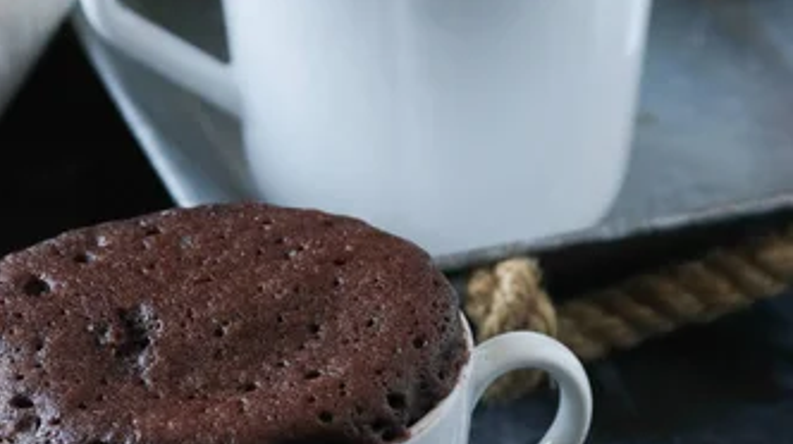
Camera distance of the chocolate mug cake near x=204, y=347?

Roughly 19.3 inches.

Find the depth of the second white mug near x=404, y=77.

23.6 inches or so.

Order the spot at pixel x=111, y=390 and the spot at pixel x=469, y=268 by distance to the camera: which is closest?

Closer: the spot at pixel x=111, y=390

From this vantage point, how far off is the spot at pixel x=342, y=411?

About 18.7 inches.

